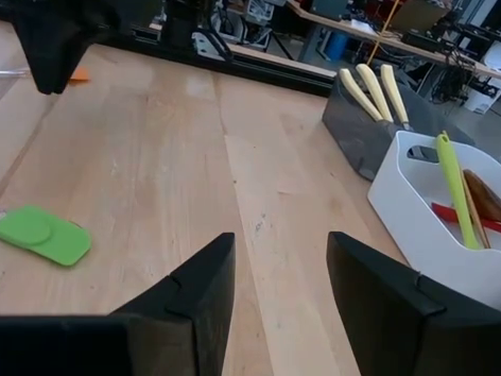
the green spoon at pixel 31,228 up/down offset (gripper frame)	Down: 0.052 m
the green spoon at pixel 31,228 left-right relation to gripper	Left
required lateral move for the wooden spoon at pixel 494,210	Right
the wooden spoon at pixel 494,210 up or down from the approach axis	Down
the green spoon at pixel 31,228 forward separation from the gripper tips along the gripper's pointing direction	0.112 m
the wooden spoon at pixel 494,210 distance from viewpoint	0.345 m
